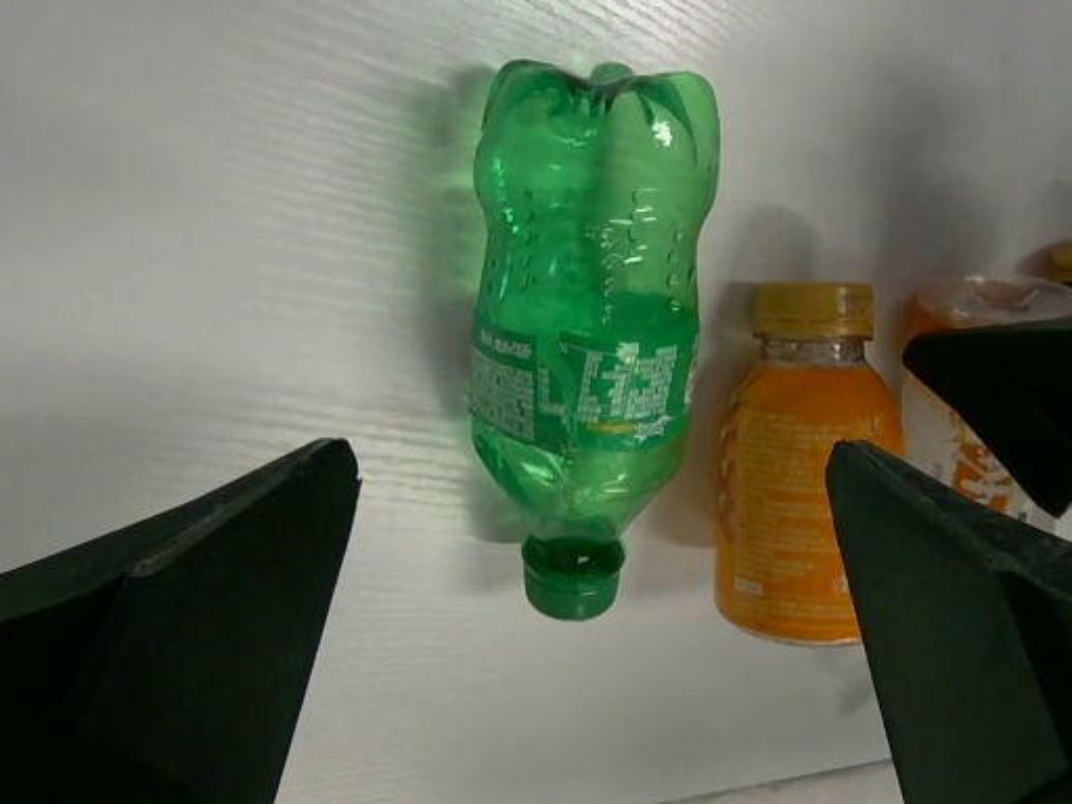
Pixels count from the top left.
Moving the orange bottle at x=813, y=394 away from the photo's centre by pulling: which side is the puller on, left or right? right
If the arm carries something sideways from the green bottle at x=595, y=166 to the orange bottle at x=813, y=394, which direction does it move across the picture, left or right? right
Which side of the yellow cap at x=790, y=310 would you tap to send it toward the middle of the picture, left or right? right
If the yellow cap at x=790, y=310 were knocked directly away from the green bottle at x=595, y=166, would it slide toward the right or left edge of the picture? right
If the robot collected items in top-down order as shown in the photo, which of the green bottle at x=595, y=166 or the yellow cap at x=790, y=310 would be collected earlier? the green bottle
